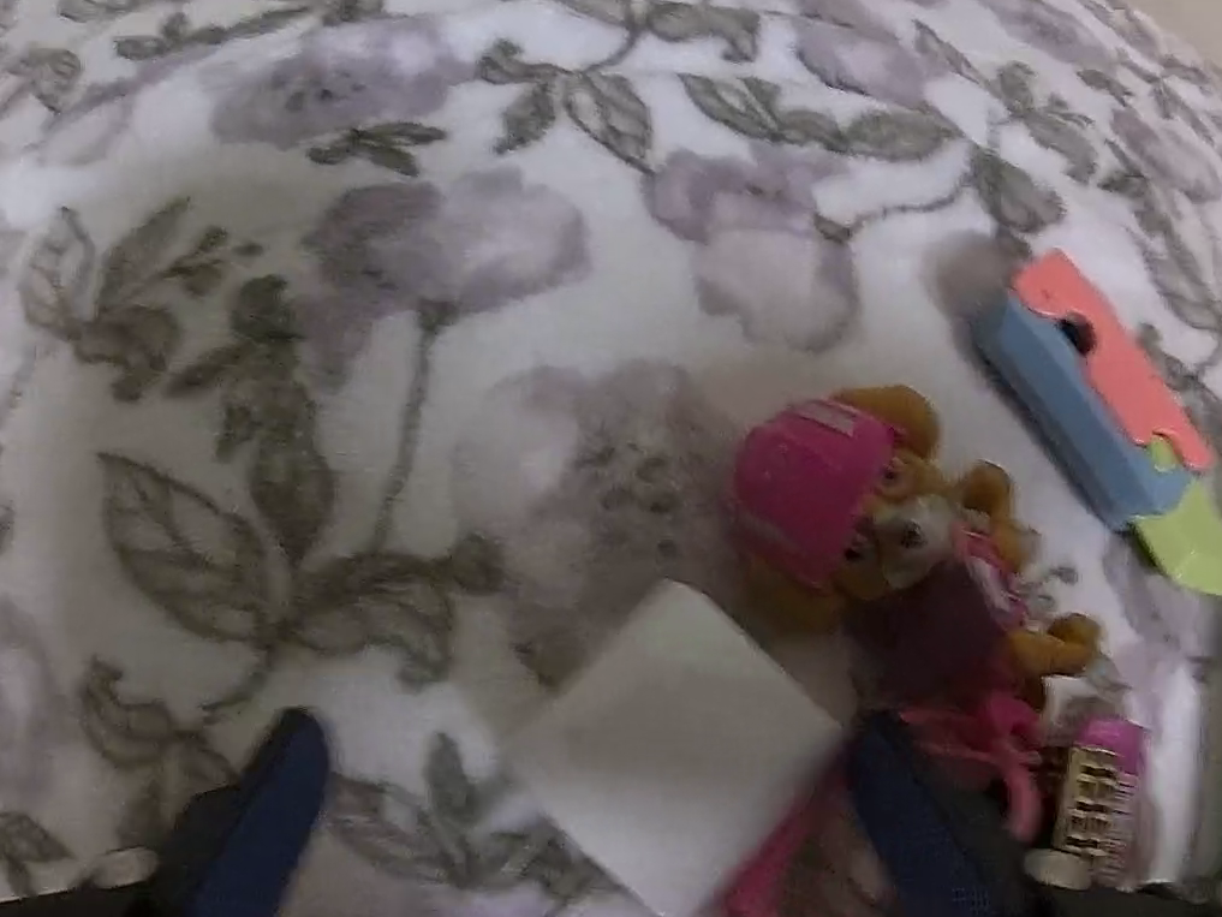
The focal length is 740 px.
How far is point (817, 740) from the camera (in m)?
0.11
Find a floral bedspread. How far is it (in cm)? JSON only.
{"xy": [288, 256], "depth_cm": 16.2}
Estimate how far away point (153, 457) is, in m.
0.14
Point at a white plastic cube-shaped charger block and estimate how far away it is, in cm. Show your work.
Pixel: (683, 744)
Endpoints: (582, 850), (767, 655)
Span in the image = √((767 − 582)² + (850 − 655)²) = 269 px
True span ≈ 4.2 cm
Distance from the camera = focal length × true span ÷ span in the image = 740 × 4.2 ÷ 269 = 11.6 cm
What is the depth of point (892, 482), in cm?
12.1
